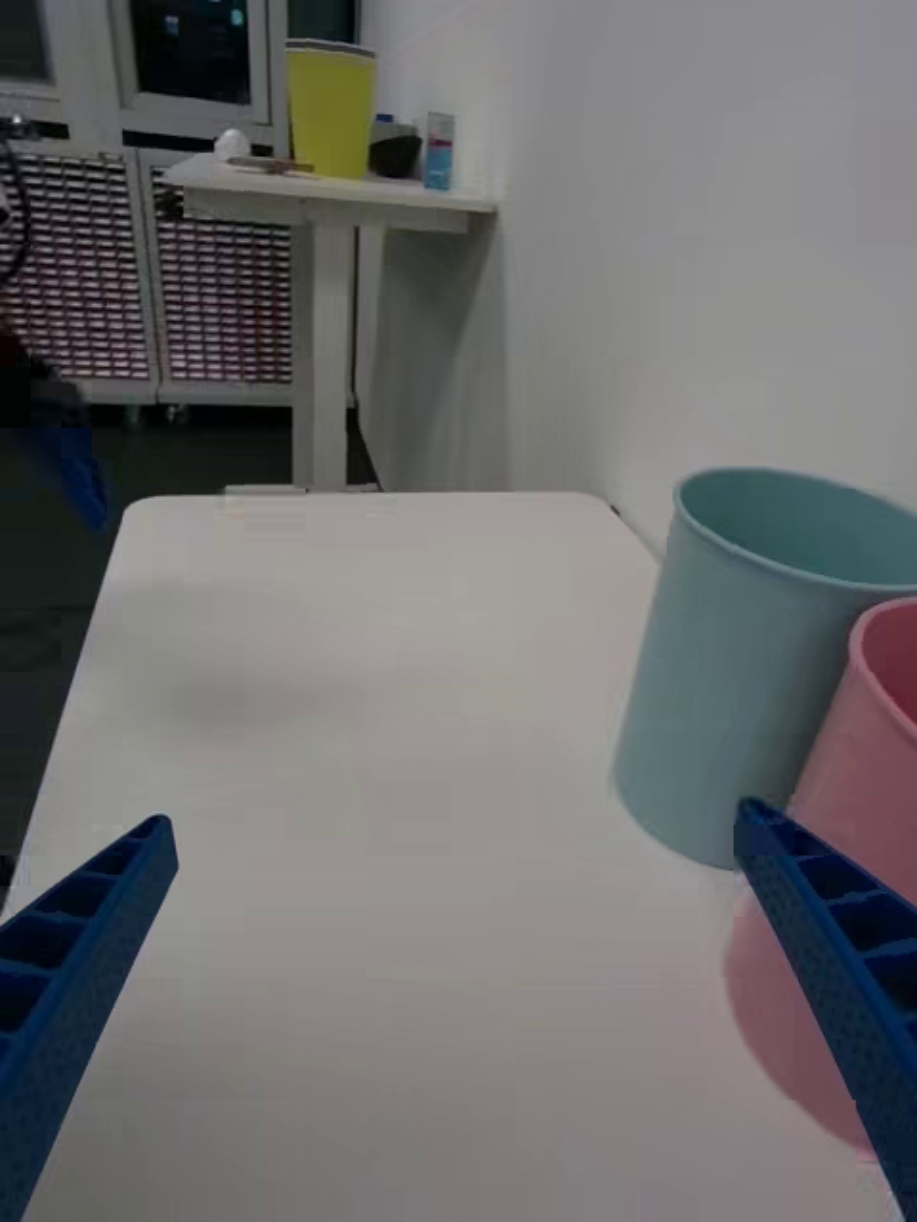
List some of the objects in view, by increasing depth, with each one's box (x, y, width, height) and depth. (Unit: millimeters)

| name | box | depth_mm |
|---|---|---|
| pink plastic bin | [726, 598, 191, 551] | 300 |
| light blue plastic bin | [613, 468, 304, 401] | 387 |
| yellow bin | [287, 40, 89, 139] | 1601 |
| white round object | [214, 128, 38, 32] | 1713 |
| black object | [369, 134, 53, 45] | 1913 |
| black object | [130, 0, 122, 107] | 3280 |

